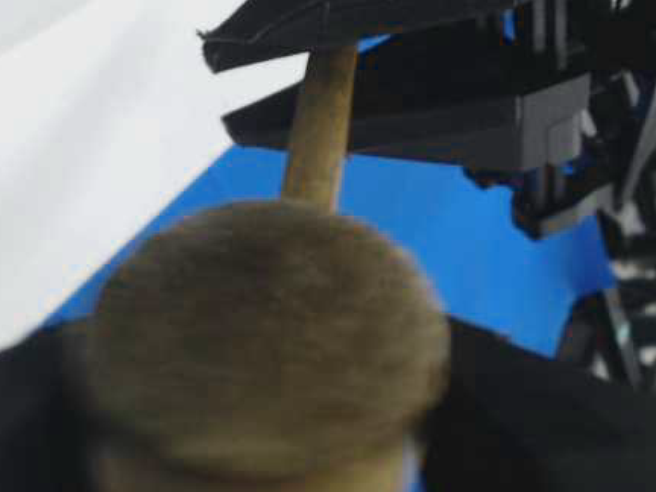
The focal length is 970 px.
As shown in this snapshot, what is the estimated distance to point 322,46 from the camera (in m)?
0.210

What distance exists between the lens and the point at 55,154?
336 mm

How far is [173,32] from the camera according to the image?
39.1 centimetres

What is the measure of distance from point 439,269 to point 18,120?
0.994 ft

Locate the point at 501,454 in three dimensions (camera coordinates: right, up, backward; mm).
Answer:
(20, -25, -114)

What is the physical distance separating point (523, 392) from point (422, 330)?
0.050 ft

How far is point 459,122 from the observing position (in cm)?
23.5

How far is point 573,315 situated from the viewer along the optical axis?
0.720m

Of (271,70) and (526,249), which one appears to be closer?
(271,70)

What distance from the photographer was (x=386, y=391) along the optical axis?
0.328 feet

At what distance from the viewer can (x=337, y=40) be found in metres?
0.209

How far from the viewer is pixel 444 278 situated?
57.1cm

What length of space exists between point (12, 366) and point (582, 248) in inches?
24.74

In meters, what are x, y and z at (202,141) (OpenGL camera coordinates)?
(-0.052, 0.043, -0.401)

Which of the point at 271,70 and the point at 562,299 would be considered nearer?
the point at 271,70

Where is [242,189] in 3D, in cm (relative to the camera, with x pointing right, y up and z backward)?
(-3.8, 2.5, -42.3)

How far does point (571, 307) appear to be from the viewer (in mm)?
721

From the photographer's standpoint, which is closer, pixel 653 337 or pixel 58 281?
pixel 58 281

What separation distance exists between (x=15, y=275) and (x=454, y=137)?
161mm

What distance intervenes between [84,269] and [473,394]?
0.246m

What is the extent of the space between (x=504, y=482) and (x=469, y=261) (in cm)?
49.2

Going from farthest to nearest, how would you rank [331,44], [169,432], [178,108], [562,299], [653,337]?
[653,337]
[562,299]
[178,108]
[331,44]
[169,432]

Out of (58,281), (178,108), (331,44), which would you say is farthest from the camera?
(178,108)
